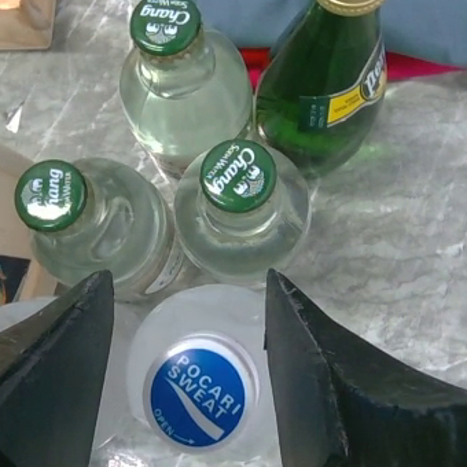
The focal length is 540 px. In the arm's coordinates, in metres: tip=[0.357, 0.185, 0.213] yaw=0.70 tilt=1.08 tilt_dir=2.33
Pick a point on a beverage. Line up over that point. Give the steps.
Beverage: at (184, 81)
Going straight down, the gripper lands at: (235, 313)
Error right in the picture ≈ -0.011 m
Error up in the picture ≈ 0.090 m
Picture right, in the arm's axes = (cos(yaw), sin(yaw)) = (cos(0.70), sin(0.70)) = (0.765, 0.644)
Picture up, in the arm's axes = (-sin(yaw), cos(yaw)) = (-0.644, 0.765)
Move = error right · picture right + error up · picture up = -0.011 · (0.765, 0.644) + 0.090 · (-0.644, 0.765) = (-0.066, 0.062) m
Goal = tip + move = (0.357, 0.185) + (-0.066, 0.062) = (0.291, 0.247) m
Distance to move = √((-0.066)² + 0.062²) = 0.091 m
Lined up before the move (within 0.02 m)? 0.091 ≥ 0.02, so no
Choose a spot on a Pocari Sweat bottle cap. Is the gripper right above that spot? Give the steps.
Pocari Sweat bottle cap: at (199, 388)
Going straight down, the gripper lands at: (235, 313)
Error right in the picture ≈ 0.004 m
Error up in the picture ≈ -0.026 m
Picture right, in the arm's axes = (cos(yaw), sin(yaw)) = (cos(0.70), sin(0.70)) = (0.765, 0.644)
Picture up, in the arm's axes = (-sin(yaw), cos(yaw)) = (-0.644, 0.765)
Move = error right · picture right + error up · picture up = 0.004 · (0.765, 0.644) + (-0.026) · (-0.644, 0.765) = (0.020, -0.017) m
Goal = tip + move = (0.357, 0.185) + (0.020, -0.017) = (0.377, 0.168) m
Distance to move = √(0.020² + (-0.017)²) = 0.026 m
Lined up (within 0.02 m)? 0.026 ≥ 0.02, so no
